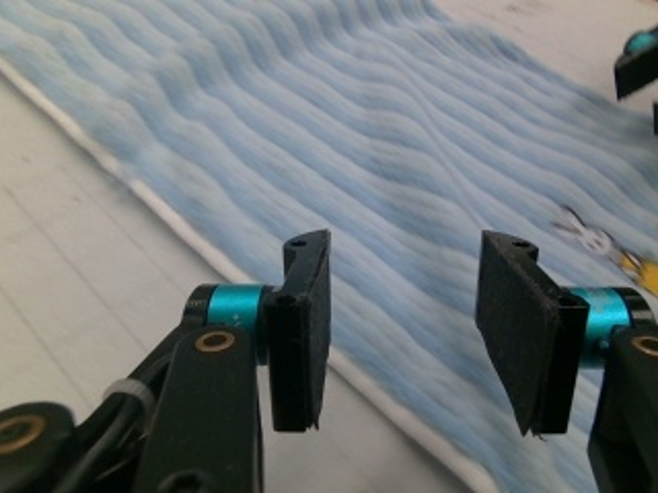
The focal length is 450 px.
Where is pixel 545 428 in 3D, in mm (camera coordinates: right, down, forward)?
(37, 31, 73)

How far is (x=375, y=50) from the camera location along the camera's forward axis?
0.278 metres

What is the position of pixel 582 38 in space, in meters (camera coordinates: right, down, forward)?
(0.205, -0.169, 0.344)

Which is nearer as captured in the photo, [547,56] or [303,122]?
[303,122]

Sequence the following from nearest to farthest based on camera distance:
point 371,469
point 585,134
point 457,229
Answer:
point 371,469 → point 457,229 → point 585,134

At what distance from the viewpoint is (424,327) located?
0.509ft

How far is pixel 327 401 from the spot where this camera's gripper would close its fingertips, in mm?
49

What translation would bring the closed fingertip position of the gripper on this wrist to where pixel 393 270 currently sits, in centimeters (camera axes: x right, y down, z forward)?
(0.7, 0.2, 5.7)

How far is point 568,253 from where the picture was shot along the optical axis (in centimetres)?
18.5

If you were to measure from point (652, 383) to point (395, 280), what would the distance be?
0.367 ft

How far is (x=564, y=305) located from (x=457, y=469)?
7.8 centimetres

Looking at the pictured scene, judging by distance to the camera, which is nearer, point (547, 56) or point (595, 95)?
point (595, 95)

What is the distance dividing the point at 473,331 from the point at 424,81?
167 mm

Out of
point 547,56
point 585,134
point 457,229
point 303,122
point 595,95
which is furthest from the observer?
point 547,56

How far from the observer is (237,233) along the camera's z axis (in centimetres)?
17.3

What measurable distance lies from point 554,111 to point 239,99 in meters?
0.184

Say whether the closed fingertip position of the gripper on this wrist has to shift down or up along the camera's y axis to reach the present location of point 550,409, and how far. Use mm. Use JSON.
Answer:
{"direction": "down", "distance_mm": 20}

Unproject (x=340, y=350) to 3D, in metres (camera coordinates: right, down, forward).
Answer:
(0.004, 0.034, 0.146)

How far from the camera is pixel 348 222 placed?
0.183 meters

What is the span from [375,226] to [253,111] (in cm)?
9.0

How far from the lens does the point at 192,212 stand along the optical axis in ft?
0.580

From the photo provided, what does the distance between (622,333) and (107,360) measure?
0.133 m

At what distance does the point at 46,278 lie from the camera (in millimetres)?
152

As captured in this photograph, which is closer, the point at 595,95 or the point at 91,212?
the point at 91,212

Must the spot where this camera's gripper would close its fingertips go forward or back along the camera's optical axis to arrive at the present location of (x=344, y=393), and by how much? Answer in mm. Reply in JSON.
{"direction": "forward", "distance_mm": 25}

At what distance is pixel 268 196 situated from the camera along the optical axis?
18.7cm

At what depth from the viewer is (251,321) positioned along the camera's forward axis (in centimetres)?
7.7
